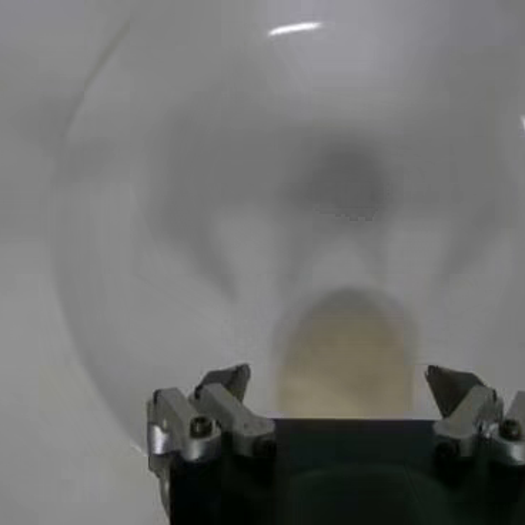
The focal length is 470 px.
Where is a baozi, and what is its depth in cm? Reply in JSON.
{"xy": [345, 353], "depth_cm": 28.5}
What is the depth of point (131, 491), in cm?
28.1
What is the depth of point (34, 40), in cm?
26.3
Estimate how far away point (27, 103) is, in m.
0.265
